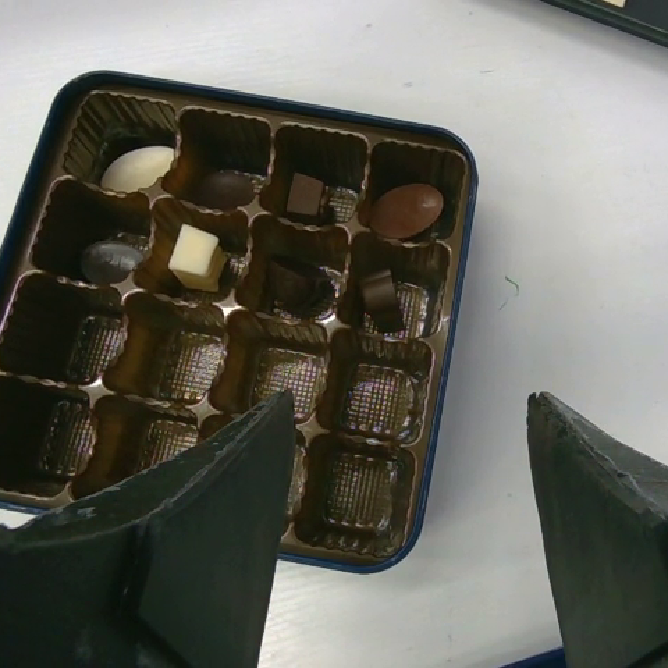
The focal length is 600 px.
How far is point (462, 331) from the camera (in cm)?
29.6
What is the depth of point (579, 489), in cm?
10.2
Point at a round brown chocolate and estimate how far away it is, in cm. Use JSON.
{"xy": [408, 209], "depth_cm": 28.6}
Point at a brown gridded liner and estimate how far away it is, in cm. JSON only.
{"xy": [125, 365], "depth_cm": 25.2}
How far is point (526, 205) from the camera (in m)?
0.313
